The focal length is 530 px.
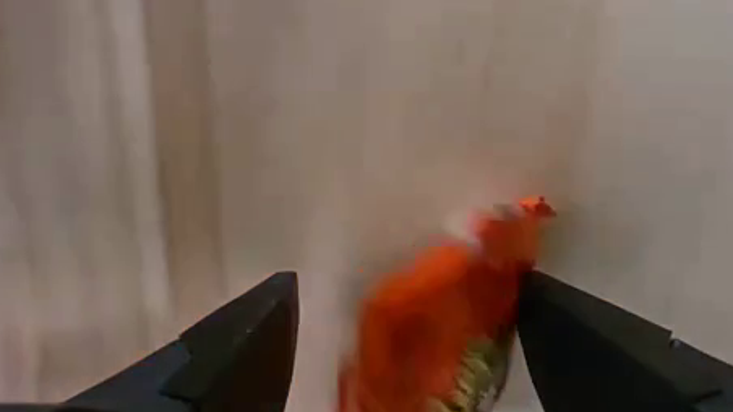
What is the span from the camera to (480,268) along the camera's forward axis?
0.109 meters

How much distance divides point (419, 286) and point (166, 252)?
59 millimetres

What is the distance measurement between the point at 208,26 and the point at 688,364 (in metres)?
0.101

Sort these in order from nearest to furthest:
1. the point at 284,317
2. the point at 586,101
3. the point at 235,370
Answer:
the point at 235,370, the point at 284,317, the point at 586,101

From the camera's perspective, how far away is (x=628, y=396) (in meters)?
0.070

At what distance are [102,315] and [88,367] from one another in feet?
0.053

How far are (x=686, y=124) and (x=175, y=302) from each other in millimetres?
124

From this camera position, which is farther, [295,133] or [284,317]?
[295,133]

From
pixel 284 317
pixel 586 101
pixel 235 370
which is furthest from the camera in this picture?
pixel 586 101

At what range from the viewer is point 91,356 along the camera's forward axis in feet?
0.430

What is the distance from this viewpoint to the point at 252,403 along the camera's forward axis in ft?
0.246

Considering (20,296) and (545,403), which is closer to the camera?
(545,403)

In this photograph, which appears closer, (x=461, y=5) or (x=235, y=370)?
(x=235, y=370)

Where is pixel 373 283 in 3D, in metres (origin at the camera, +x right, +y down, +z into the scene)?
(0.002, 0.018, 0.125)

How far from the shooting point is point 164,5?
10.5 cm

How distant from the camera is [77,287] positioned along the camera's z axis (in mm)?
125

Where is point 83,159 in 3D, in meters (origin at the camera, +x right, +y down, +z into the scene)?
(-0.062, -0.010, 0.115)

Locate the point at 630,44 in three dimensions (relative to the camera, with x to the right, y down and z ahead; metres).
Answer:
(0.055, -0.033, 0.108)

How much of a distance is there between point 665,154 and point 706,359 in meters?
0.061

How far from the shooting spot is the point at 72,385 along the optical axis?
0.439 feet

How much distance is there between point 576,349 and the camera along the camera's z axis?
8.3 centimetres

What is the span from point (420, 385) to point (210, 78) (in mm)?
79

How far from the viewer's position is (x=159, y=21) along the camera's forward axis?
10.6 centimetres
